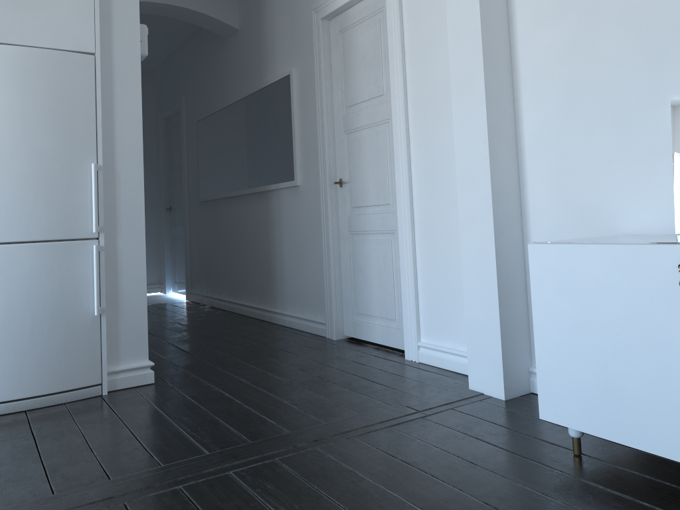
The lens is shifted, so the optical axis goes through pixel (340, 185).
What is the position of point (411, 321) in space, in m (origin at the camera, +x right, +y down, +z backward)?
(0.42, 0.81, -3.46)

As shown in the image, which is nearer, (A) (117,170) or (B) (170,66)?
(A) (117,170)

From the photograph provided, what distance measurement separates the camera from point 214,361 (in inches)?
146

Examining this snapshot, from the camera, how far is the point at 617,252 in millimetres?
1801

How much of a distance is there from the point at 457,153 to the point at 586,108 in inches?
25.1

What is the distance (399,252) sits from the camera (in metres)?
3.56

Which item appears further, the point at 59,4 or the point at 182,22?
the point at 182,22

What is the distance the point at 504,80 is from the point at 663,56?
731 mm

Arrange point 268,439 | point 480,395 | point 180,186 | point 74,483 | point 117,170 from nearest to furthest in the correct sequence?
1. point 74,483
2. point 268,439
3. point 480,395
4. point 117,170
5. point 180,186

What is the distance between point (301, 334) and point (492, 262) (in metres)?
2.17

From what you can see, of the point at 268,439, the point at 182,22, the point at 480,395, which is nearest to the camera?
the point at 268,439

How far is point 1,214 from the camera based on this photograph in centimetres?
285

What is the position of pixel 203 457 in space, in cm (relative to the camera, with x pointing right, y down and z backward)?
(-50, 100, -215)

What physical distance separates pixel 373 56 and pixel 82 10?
5.86 ft

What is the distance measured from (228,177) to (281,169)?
1176mm

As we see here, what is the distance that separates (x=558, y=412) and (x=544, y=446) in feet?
0.69

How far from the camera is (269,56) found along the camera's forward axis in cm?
513

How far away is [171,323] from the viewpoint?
17.3ft

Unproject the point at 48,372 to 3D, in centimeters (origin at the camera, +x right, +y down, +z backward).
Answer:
(-144, 93, -289)

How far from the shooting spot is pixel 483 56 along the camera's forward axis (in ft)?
9.02

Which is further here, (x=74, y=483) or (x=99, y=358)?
(x=99, y=358)

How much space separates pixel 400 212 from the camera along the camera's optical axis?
3.54 meters

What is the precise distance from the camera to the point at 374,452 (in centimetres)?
213
